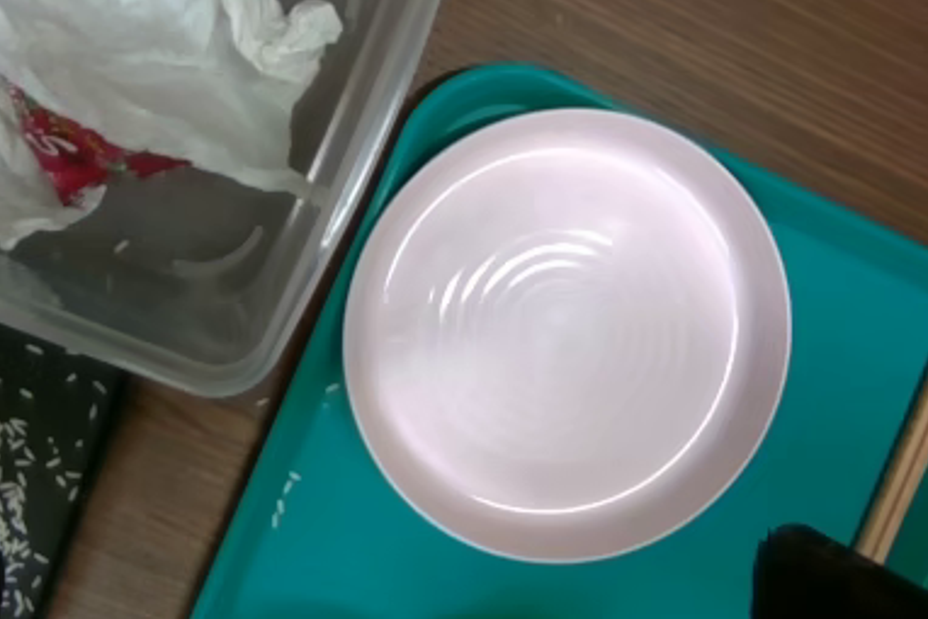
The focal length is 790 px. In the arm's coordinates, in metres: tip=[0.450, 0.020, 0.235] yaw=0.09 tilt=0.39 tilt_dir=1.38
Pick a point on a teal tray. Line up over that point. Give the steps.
Teal tray: pixel (360, 615)
Going straight down, the gripper lands at: (316, 314)
Gap right in the picture ≈ 0.020 m
Gap up in the picture ≈ -0.132 m
Picture right, in the arm's axes = (cos(yaw), sin(yaw)) = (cos(0.09), sin(0.09)) = (0.996, 0.090)
Picture up, in the arm's axes = (-sin(yaw), cos(yaw)) = (-0.090, 0.996)
Move = gap right × picture right + gap up × picture up = 0.020 × (0.996, 0.090) + (-0.132) × (-0.090, 0.996) = (0.032, -0.130) m
New position = tip + move = (0.450, 0.020) + (0.032, -0.130) = (0.482, -0.110) m
Distance to move = √(0.032² + (-0.130)²) = 0.134 m
Lined up to begin with (within 0.02 m)? 0.134 ≥ 0.02, so no
